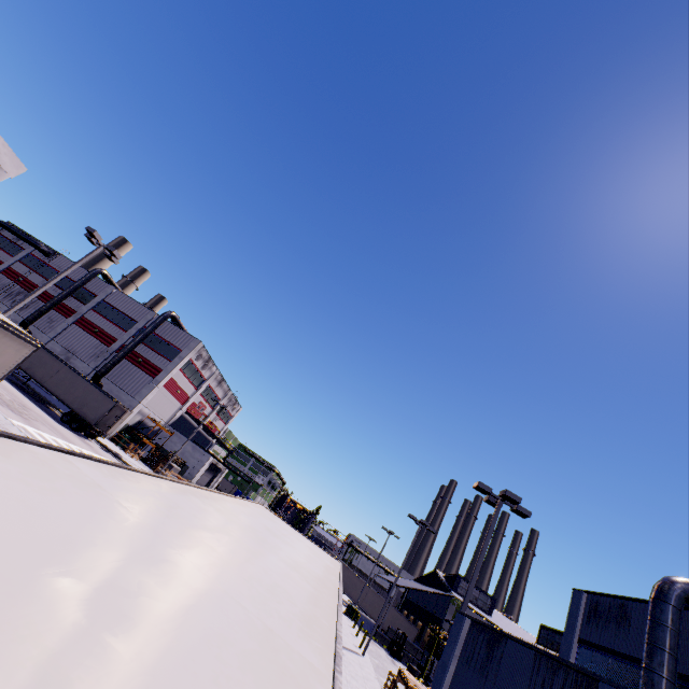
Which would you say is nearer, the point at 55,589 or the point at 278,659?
the point at 55,589

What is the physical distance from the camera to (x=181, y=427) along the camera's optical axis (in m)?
51.1

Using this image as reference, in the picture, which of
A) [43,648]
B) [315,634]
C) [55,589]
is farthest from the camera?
[315,634]

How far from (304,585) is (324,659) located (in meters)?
1.80

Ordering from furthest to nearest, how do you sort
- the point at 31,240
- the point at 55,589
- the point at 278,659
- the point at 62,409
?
the point at 31,240, the point at 62,409, the point at 278,659, the point at 55,589

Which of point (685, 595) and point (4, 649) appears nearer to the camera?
point (4, 649)

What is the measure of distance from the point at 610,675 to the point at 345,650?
14.5 m

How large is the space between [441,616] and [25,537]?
50932 mm

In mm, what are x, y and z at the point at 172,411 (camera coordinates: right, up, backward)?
(-23536, -9222, -47219)

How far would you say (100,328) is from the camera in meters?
45.4

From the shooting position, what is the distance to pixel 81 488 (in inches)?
93.2

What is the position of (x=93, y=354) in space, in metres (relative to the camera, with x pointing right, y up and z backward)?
(-31.72, -1.29, -43.47)

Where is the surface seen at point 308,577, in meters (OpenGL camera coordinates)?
(-0.48, -3.09, -4.57)

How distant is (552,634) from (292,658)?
49299mm

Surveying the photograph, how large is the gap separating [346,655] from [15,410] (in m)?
26.8

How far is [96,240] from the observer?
19766 millimetres

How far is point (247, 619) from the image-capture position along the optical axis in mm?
2150

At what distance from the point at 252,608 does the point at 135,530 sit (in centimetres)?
96

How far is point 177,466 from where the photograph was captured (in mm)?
39406

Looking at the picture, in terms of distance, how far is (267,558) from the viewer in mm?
4066

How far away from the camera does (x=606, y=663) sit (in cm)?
1616

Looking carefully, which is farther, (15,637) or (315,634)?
(315,634)

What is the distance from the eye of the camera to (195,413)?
49.7 metres
